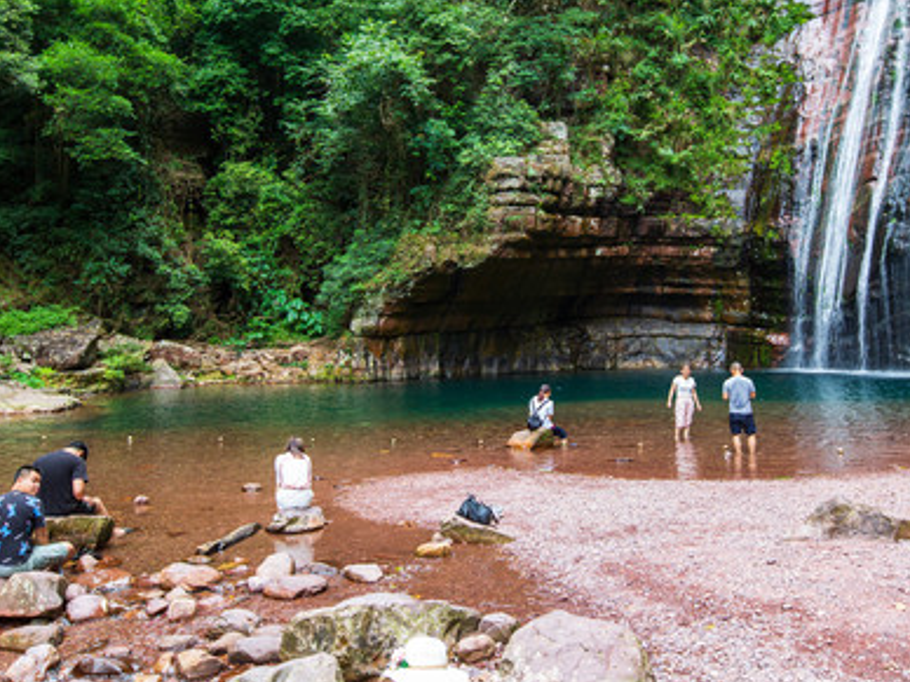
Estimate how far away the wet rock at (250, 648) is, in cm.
541.8
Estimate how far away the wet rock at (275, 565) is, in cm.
712.3
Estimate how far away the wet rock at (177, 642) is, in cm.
568.4
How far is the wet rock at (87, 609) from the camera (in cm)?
633.6
